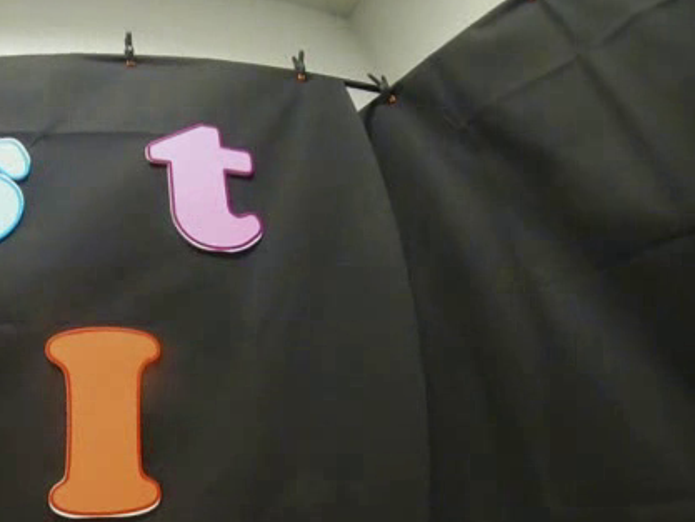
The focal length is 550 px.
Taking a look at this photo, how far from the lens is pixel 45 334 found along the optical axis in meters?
0.646

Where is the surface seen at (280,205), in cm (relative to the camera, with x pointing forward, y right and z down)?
(94.9, -11.3, -10.9)

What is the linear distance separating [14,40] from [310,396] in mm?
1035

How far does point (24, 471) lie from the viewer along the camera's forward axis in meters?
0.550

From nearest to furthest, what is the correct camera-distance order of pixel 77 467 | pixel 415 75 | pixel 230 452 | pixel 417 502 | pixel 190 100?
pixel 77 467 → pixel 230 452 → pixel 417 502 → pixel 190 100 → pixel 415 75

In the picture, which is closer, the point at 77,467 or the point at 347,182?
the point at 77,467

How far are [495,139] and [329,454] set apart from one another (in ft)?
2.265

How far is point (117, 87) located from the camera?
0.913 m

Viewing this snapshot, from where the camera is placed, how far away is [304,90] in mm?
1156

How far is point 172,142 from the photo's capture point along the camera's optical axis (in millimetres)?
899

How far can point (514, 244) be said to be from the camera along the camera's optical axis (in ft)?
2.888

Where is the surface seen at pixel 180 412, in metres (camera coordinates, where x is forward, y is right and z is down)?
(0.696, -0.232, 0.244)

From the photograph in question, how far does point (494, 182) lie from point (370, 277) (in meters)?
0.311

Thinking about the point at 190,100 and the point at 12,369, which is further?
the point at 190,100

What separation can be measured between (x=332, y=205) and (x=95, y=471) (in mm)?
674

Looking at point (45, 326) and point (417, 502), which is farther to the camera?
point (417, 502)

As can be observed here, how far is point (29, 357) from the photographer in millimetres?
620

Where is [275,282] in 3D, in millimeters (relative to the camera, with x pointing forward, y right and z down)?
(871, -118, 41)

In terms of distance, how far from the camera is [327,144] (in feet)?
3.586

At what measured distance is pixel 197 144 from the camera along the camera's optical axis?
92.2cm

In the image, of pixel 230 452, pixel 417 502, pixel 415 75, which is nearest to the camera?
pixel 230 452

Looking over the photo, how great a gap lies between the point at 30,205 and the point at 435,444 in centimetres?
80.3

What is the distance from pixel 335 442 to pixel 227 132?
25.59 inches
